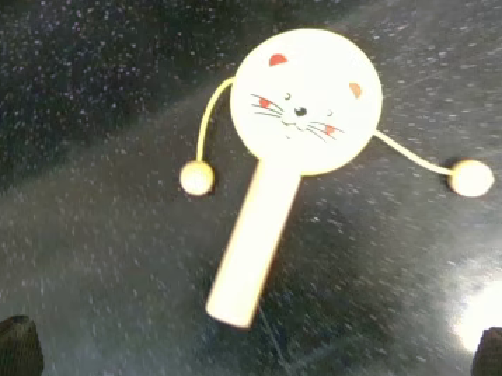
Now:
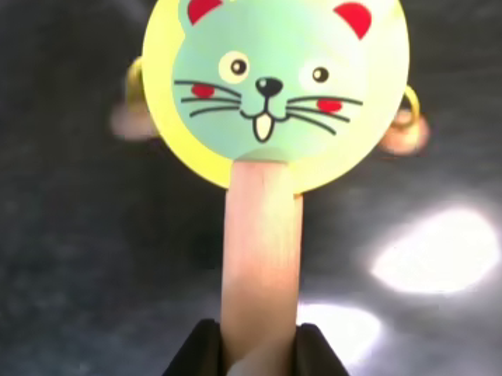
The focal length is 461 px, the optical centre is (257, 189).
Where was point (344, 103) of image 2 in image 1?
moved
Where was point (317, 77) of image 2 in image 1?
moved
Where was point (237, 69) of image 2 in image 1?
moved
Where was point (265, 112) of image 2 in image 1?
moved
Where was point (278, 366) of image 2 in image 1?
moved
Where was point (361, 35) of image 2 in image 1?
moved
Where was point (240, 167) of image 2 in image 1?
moved
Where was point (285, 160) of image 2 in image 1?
moved
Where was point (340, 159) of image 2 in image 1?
moved
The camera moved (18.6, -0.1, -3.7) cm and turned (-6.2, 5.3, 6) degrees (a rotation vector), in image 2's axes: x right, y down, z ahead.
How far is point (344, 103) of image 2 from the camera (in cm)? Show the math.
In image 1: it moved, so can't triangulate
Depth ~ 8.7 cm
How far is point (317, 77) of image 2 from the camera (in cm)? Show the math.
In image 1: it moved, so can't triangulate
Depth ~ 8.7 cm
